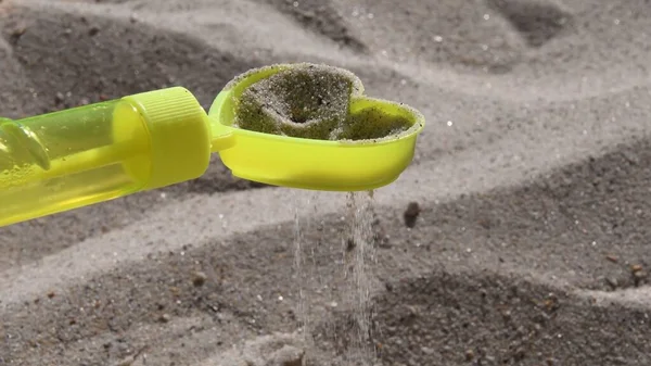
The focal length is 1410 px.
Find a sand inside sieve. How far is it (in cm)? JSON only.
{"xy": [314, 108], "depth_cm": 44.3}
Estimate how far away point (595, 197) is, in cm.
57.2
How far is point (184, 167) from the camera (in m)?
0.39
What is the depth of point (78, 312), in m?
0.53
